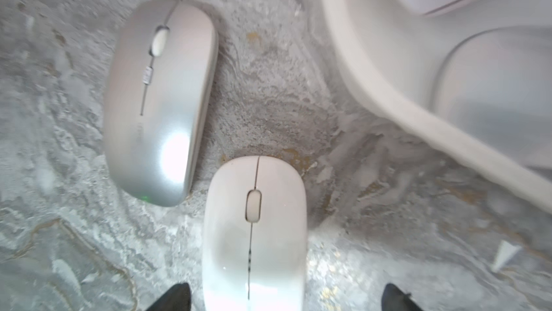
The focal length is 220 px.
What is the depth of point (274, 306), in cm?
11.5
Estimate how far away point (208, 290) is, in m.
0.119
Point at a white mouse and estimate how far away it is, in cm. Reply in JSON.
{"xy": [255, 212], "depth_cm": 11.2}
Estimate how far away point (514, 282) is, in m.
0.128
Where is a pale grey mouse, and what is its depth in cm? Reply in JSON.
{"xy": [166, 51], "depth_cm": 11.2}
